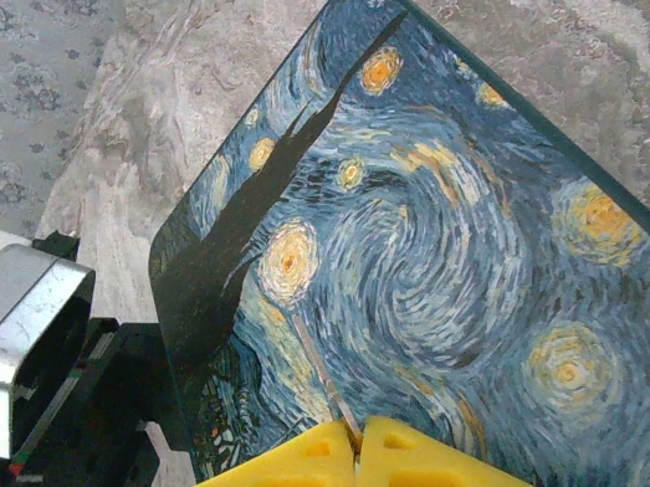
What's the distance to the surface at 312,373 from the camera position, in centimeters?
12.5 centimeters.

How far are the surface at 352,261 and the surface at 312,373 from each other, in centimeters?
3.1 centimeters.

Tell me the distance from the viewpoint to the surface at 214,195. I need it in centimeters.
17.6 centimeters.

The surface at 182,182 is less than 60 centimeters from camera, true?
Yes.

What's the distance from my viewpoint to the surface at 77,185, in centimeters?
49.0 centimeters.

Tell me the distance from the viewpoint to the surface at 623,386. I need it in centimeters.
7.7 centimeters.

